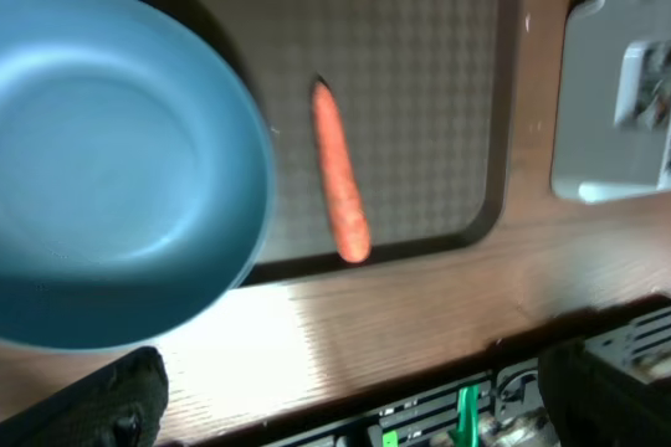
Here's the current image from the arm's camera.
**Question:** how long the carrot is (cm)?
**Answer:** I'd guess 13.3 cm.

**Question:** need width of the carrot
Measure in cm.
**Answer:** About 2.3 cm.

